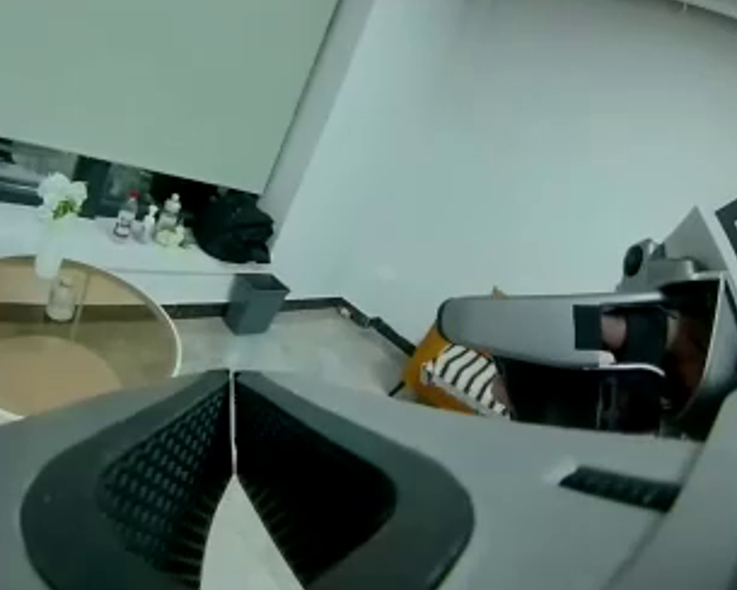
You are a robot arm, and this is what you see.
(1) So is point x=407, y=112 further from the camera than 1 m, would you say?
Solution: yes
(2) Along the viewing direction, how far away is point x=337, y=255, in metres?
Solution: 2.36 m
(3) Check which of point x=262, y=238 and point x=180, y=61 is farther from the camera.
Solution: point x=262, y=238
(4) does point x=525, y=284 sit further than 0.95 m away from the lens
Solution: yes
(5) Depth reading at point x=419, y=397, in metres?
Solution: 1.96 m
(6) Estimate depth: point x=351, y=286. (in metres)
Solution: 2.73 m
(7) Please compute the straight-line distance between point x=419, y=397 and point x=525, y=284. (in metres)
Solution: 0.91 m
